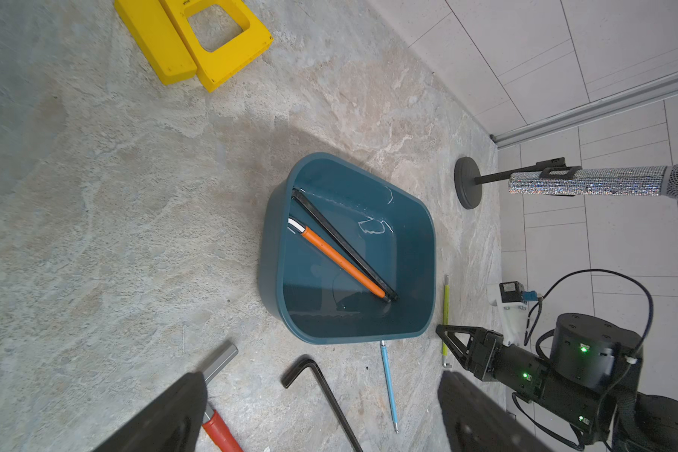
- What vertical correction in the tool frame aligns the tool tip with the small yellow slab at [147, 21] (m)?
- In the gripper's frame, the small yellow slab at [147, 21] sits relative to its pointing line, up or down, at 0.141 metres up.
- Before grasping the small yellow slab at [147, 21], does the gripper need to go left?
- Yes
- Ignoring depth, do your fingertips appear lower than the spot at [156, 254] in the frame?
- Yes.
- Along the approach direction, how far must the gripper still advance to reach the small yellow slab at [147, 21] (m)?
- Counting only the direction the gripper points, the small yellow slab at [147, 21] is ahead of the jaw tips by 0.187 metres.
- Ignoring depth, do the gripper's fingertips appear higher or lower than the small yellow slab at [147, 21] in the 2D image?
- The gripper's fingertips are lower in the 2D image.
